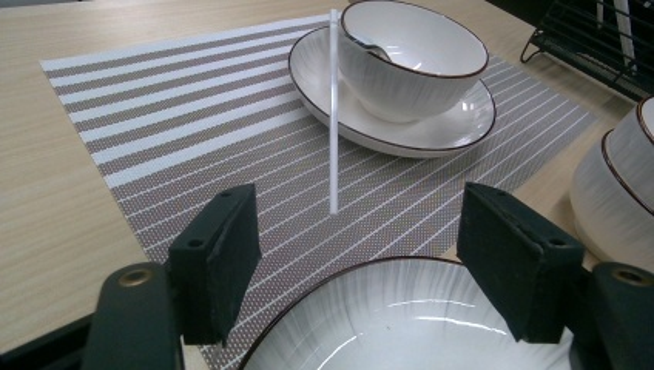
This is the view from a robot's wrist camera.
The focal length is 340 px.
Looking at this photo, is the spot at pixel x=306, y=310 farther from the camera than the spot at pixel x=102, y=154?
No
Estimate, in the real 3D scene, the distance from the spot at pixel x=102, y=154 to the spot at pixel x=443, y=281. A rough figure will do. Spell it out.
Twenty-two centimetres
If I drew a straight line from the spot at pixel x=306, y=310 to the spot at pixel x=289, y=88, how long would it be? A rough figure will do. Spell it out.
Twenty-one centimetres
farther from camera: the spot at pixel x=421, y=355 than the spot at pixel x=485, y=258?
Yes
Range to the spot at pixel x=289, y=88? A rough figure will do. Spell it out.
Thirty centimetres
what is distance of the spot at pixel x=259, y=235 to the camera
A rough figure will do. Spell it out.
Twenty centimetres
